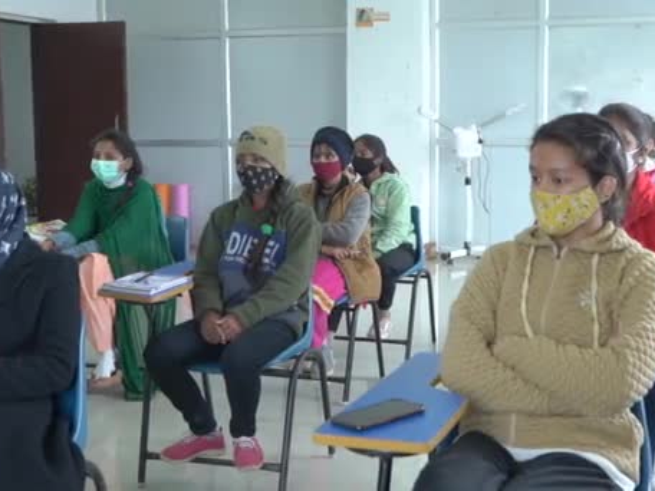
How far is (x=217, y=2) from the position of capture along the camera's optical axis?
8.50 metres

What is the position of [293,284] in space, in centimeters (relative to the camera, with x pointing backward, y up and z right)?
(-312, -13, -11)

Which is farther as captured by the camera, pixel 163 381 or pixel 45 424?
pixel 163 381

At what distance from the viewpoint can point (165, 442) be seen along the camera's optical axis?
3.61 m

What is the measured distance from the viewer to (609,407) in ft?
6.37

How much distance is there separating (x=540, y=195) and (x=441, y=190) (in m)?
6.15

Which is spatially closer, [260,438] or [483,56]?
[260,438]

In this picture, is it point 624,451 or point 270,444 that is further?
point 270,444

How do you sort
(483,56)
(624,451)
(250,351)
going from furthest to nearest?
(483,56), (250,351), (624,451)

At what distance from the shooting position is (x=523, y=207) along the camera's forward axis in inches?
314

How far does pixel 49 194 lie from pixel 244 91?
191 cm

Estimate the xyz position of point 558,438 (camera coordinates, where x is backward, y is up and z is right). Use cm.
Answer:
(-197, -39, 47)

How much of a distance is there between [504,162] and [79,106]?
3.56 metres

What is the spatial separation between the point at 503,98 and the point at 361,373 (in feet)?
13.3

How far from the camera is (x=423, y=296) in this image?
6353 mm

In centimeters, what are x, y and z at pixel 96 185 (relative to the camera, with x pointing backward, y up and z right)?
(-415, 25, -98)

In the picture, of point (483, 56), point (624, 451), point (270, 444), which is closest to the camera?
point (624, 451)

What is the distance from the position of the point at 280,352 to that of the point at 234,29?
233 inches

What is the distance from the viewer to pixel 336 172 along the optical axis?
4102mm

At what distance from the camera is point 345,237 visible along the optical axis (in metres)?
3.93

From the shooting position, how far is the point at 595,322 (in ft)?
6.62

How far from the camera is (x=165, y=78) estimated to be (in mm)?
8816

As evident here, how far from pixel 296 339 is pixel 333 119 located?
5400 mm
